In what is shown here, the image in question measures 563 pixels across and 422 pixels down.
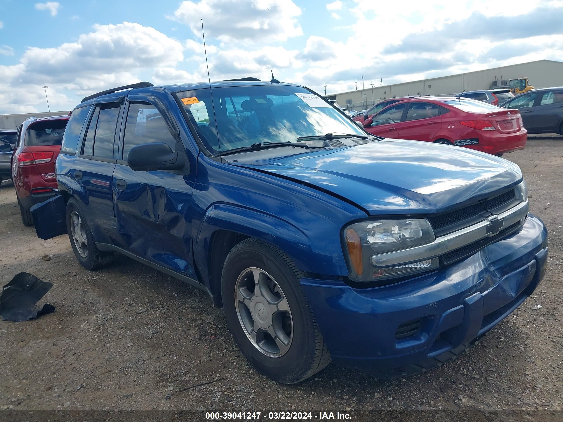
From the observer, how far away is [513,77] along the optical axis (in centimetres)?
4734

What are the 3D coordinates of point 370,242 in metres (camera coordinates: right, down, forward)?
(0.42, 0.15, 2.09)

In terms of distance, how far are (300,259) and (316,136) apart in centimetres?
148

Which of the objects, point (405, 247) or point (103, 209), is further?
point (103, 209)

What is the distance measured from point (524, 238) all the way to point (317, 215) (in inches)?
52.6

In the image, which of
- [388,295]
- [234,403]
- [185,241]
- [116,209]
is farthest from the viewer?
[116,209]

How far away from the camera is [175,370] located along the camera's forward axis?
2869 millimetres

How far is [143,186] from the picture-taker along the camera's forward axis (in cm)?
338

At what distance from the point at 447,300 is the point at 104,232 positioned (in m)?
3.20

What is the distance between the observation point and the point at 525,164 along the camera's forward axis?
9883 millimetres

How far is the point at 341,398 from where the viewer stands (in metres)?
2.46

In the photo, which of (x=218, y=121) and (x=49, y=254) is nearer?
(x=218, y=121)

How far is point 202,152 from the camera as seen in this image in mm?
2959

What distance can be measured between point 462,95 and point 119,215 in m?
17.0

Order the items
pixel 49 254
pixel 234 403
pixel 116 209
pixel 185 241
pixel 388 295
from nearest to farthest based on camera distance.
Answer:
pixel 388 295
pixel 234 403
pixel 185 241
pixel 116 209
pixel 49 254

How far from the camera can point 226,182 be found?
269 cm

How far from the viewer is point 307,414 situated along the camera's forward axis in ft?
7.71

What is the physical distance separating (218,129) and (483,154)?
188 centimetres

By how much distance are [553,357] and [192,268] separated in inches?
91.3

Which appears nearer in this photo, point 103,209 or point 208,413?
point 208,413

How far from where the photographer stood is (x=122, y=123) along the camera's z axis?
3.84 meters

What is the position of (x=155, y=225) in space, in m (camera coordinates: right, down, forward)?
(-0.93, 0.11, 3.32)

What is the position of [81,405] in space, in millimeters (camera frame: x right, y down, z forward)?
(-1155, 1122, 2592)
